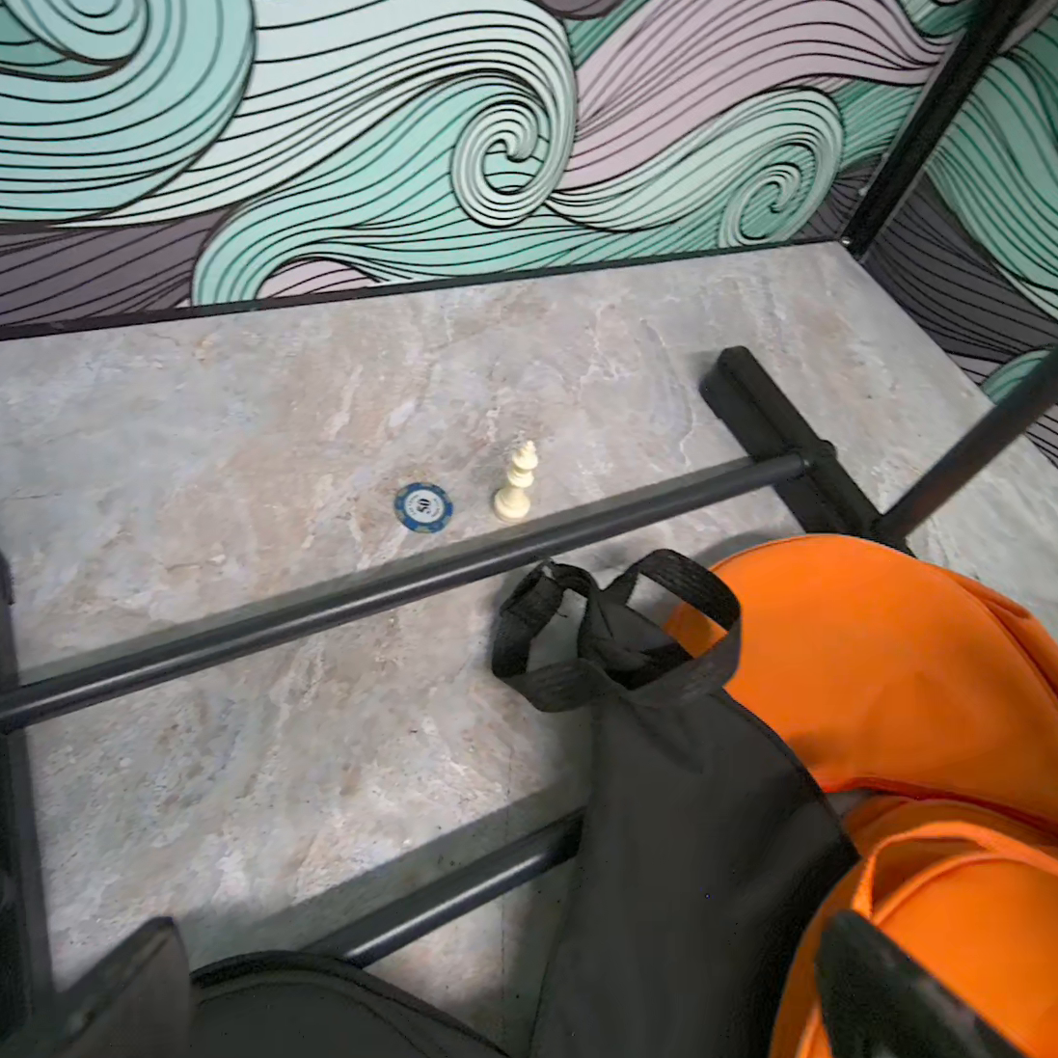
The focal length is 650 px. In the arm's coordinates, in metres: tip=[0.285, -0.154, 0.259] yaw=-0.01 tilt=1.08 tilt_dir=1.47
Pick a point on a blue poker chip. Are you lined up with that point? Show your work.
Blue poker chip: at (426, 507)
Going straight down, the gripper lands at: (417, 1001)
Error right in the picture ≈ -0.012 m
Error up in the picture ≈ 0.276 m
Picture right, in the arm's axes = (cos(yaw), sin(yaw)) = (cos(-0.01), sin(-0.01)) = (1.000, -0.010)
Picture up, in the arm's axes = (-sin(yaw), cos(yaw)) = (0.010, 1.000)
Move = error right * picture right + error up * picture up = -0.012 * (1.000, -0.010) + 0.276 * (0.010, 1.000) = (-0.009, 0.276) m
Goal = tip + move = (0.285, -0.154) + (-0.009, 0.276) = (0.276, 0.122) m
Distance to move = sqrt((-0.009)^2 + 0.276^2) = 0.276 m
Lined up (within 0.02 m)? 0.276 >= 0.02, so no
